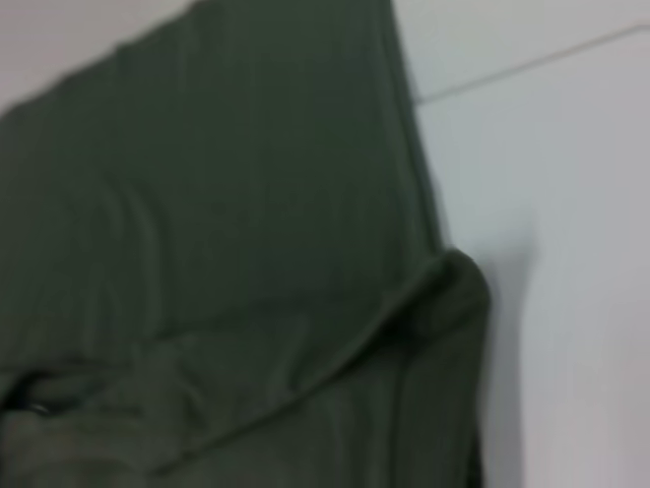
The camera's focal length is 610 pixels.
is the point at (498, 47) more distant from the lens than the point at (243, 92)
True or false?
False.
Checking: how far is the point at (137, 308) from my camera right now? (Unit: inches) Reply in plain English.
15.6 inches, roughly.
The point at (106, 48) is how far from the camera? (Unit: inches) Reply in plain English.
22.2 inches.
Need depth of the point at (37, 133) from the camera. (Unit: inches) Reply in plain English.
Approximately 22.0 inches.
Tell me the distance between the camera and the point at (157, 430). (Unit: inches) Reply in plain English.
The point at (157, 430) sits about 13.6 inches away.
